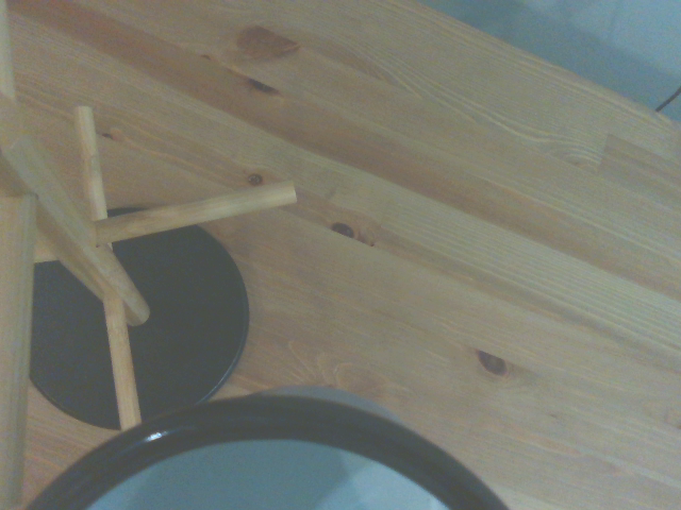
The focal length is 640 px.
closer one? the surface at x=171, y=241 / the pegs at x=192, y=213
=> pegs at x=192, y=213
how far behind the surface at x=189, y=152, depth-wise, is the surface at x=597, y=44? [m] Just the number.
=> 0.421
what depth is the surface at x=79, y=69 at
[m] Just the number.
=> 0.502
Estimate the camera's range to the surface at x=135, y=121. [m] Just the number.
=> 0.501
What's the z-distance of the surface at x=216, y=152 from the camera? [m] Just the number.
=> 0.508
